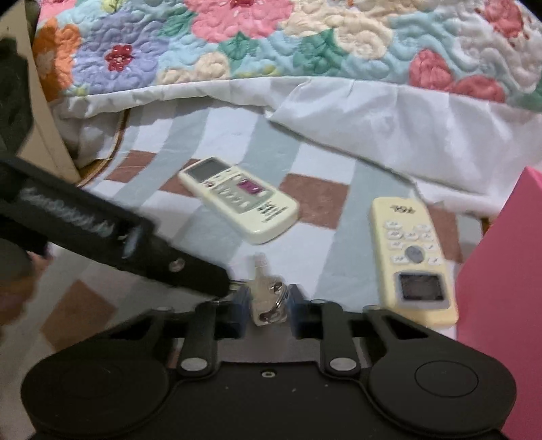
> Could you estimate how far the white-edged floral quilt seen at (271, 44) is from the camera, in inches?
I'd estimate 9.1 in.
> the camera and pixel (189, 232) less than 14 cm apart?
No
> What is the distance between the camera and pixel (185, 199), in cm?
Roughly 25.3 cm from the viewpoint.
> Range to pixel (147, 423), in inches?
The depth is 1.4 in.
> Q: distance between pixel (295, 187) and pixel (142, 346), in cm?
They're about 21.7 cm apart.
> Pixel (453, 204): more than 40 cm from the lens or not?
No
